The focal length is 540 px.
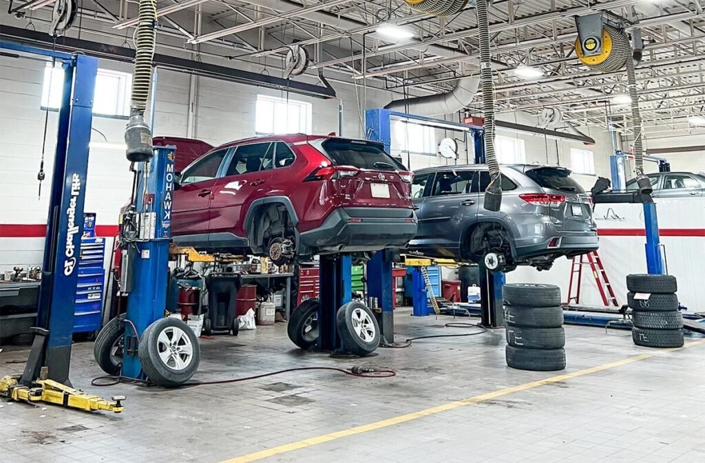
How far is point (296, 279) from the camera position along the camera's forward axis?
1156 cm

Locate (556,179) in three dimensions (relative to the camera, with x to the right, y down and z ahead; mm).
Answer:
(2547, -644, 6742)

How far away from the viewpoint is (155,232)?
531 centimetres

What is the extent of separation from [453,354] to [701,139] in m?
21.8

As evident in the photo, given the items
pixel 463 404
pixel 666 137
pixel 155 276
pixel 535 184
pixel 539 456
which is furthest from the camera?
pixel 666 137

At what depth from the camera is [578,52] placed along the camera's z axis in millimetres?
7629

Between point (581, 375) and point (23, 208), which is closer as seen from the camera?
point (581, 375)

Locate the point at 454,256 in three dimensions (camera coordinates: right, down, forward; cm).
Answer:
(141, 35, 751)

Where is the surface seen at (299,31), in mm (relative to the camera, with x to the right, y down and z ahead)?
(-1267, -4803, 13000)

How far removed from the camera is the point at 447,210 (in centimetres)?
735

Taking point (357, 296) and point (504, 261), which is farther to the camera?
point (357, 296)

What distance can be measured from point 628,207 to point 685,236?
1275mm

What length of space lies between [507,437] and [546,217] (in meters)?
3.52

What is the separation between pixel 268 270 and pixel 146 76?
26.6 ft

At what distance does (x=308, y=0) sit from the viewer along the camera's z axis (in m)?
9.79

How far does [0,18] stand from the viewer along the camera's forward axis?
30.9 feet

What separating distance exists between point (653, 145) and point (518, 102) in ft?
33.3

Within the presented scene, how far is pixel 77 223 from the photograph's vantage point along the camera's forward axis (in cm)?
481

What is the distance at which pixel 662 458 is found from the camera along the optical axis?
3.10 meters

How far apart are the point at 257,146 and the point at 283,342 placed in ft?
11.6

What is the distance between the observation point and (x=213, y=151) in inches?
254

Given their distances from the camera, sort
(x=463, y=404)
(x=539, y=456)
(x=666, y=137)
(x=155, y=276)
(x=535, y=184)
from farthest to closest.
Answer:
(x=666, y=137)
(x=535, y=184)
(x=155, y=276)
(x=463, y=404)
(x=539, y=456)

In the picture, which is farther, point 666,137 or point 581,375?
point 666,137
